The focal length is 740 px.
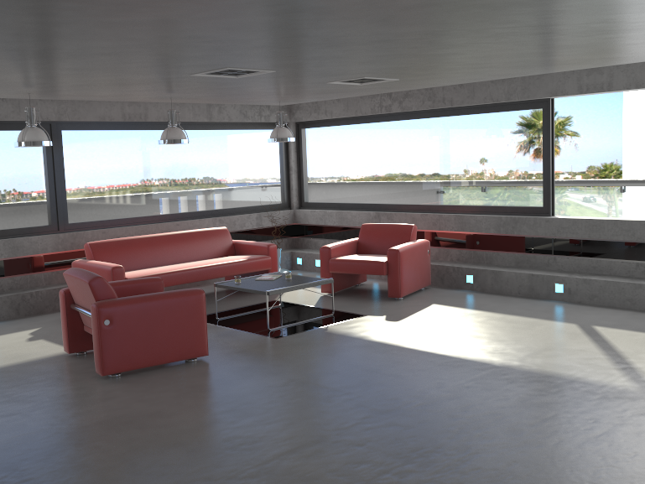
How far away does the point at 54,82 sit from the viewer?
22.9ft

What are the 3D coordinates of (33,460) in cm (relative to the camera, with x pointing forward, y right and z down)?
(466, -183, 138)

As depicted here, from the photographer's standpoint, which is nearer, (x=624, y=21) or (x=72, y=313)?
(x=624, y=21)

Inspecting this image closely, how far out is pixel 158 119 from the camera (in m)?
10.8

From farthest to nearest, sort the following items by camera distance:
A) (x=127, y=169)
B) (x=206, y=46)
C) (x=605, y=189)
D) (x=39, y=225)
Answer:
(x=605, y=189) → (x=127, y=169) → (x=39, y=225) → (x=206, y=46)

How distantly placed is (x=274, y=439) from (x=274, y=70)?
3.47 meters

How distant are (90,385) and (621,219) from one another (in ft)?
20.6

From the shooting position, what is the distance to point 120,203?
1062 cm

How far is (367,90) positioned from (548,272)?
3197mm

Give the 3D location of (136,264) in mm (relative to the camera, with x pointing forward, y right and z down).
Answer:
(9670, -2439, 297)

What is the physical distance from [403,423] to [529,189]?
18.2 ft

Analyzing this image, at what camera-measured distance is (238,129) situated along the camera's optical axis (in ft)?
39.4

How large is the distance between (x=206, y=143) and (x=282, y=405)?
684 centimetres

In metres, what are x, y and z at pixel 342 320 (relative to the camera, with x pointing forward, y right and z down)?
(8.39, 0.22, 0.89)

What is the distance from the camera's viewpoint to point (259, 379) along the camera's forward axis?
623 centimetres

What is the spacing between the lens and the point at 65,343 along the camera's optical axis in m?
7.15

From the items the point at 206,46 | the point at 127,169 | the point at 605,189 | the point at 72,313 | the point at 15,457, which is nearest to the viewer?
the point at 15,457

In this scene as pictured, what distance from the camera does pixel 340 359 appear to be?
678 cm

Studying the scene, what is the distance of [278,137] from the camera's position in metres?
10.3

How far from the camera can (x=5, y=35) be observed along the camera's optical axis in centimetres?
444

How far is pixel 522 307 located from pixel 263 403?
4.22 metres

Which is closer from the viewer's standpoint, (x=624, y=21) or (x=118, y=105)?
(x=624, y=21)

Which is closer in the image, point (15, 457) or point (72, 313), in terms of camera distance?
point (15, 457)
